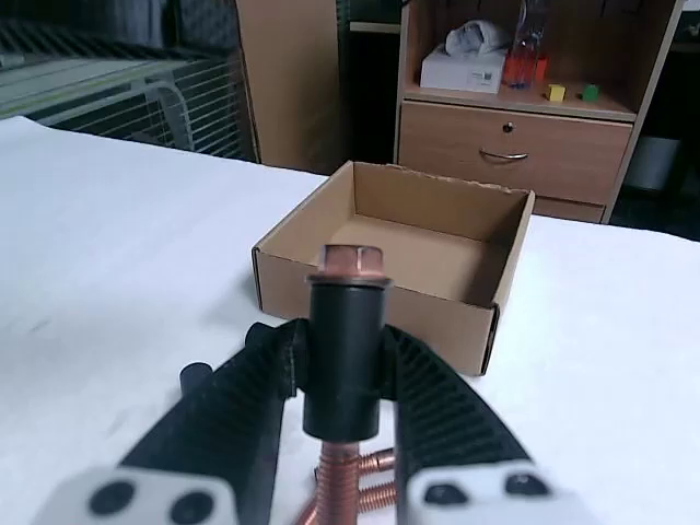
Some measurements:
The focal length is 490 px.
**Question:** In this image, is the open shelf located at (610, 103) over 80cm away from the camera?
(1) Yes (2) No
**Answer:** (1) Yes

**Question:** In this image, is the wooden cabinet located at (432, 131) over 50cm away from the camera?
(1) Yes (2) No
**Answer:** (1) Yes

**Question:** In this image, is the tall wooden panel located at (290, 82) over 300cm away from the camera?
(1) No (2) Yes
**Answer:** (1) No

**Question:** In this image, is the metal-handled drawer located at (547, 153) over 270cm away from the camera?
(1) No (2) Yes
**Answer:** (1) No

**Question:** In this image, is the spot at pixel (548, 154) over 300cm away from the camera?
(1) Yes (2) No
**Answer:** (2) No

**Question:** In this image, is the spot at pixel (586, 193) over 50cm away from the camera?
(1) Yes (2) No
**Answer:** (1) Yes

